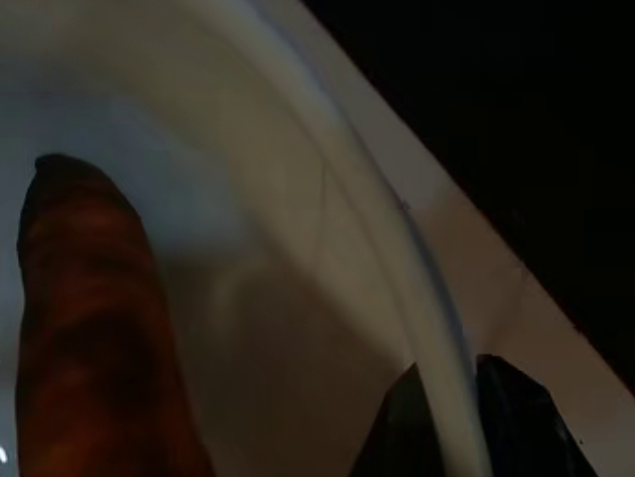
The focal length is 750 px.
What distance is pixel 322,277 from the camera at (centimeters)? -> It's about 12.2cm away.
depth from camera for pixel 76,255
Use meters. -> Depth: 0.132m.
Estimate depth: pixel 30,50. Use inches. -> It's roughly 5.0in from the lens.
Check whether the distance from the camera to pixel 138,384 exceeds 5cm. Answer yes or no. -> yes
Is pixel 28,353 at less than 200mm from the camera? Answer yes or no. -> yes
